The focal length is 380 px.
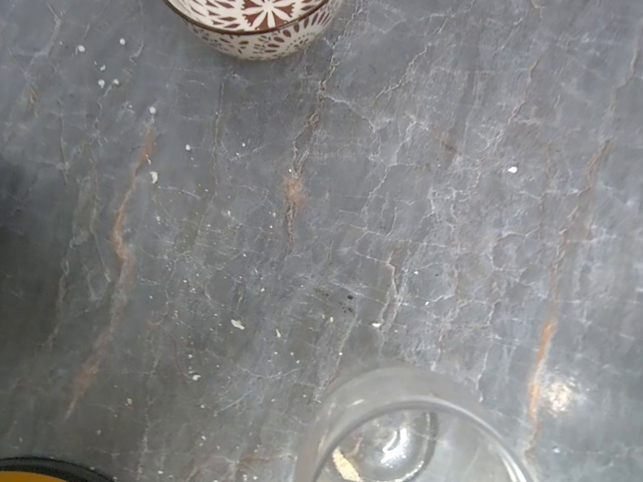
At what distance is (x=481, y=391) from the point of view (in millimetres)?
206

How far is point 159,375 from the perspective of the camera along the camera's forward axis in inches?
8.71

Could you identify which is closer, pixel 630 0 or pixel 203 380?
pixel 203 380

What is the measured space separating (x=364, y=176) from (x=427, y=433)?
0.145m

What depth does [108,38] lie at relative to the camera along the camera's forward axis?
27.9cm

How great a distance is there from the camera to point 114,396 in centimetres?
22.0

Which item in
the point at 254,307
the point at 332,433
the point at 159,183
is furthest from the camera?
the point at 159,183

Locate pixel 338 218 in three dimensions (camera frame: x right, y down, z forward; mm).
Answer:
(11, -12, 237)

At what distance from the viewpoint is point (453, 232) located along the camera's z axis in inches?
9.06

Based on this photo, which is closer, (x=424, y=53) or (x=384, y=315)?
(x=384, y=315)

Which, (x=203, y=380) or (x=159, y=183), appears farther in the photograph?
(x=159, y=183)

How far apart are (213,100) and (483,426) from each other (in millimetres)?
249

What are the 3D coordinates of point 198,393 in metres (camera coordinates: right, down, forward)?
(-0.071, 0.084, 0.217)

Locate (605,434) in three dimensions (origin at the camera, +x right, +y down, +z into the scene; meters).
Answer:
(0.155, 0.099, 0.196)

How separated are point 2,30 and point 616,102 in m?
0.410

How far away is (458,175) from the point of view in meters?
0.238

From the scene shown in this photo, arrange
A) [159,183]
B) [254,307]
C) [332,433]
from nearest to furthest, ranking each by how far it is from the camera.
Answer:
[332,433]
[254,307]
[159,183]

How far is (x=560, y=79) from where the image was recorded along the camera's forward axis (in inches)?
9.81

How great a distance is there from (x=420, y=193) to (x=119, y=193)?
189mm

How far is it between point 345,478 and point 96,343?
0.164 metres

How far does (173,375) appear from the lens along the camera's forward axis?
0.724ft

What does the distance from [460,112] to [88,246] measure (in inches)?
9.69

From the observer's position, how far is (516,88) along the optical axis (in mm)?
250
